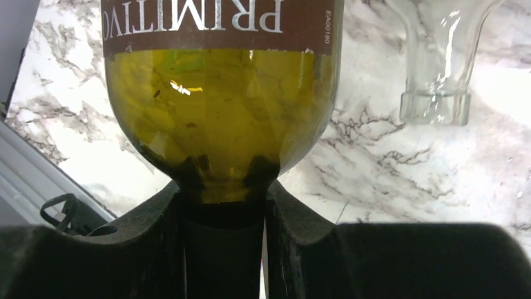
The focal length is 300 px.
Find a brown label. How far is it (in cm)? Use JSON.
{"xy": [255, 8], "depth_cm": 7.9}
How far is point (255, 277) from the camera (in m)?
0.110
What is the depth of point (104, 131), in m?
0.321
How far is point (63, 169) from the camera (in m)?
0.349
